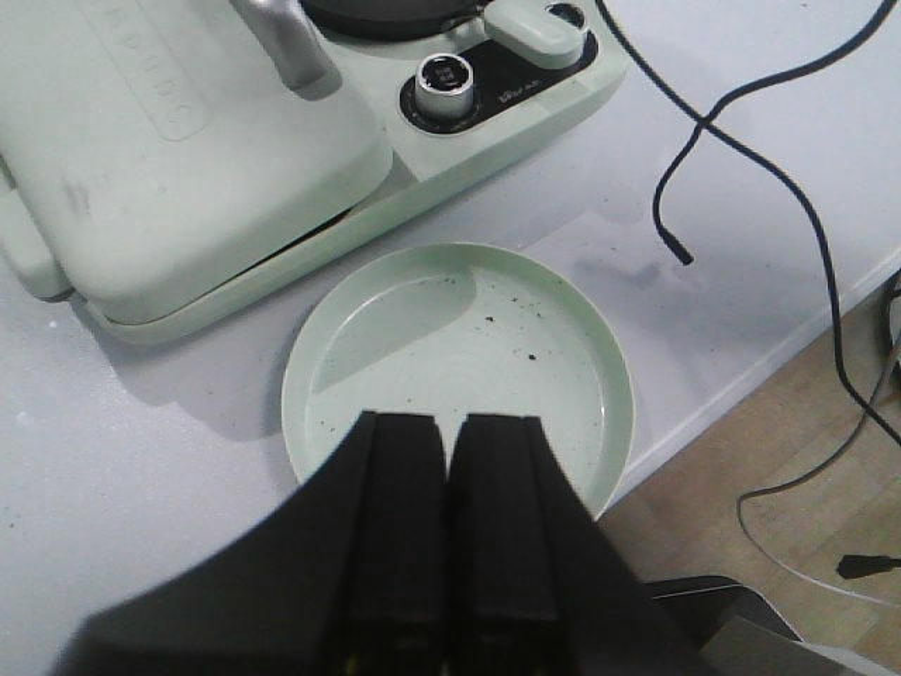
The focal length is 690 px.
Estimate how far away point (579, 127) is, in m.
0.475
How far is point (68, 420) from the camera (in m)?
0.367
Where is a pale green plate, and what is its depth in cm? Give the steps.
Position in the image: (445, 331)
Edge pixels: (292, 353), (629, 390)
Size in pixels = √((629 - 292)² + (390 - 353)²) = 339 px
Actual size ≈ 18.3 cm
Distance = focal length × actual size / size in pixels = 690 × 18.3 / 339 = 37.2 cm
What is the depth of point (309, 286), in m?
0.409
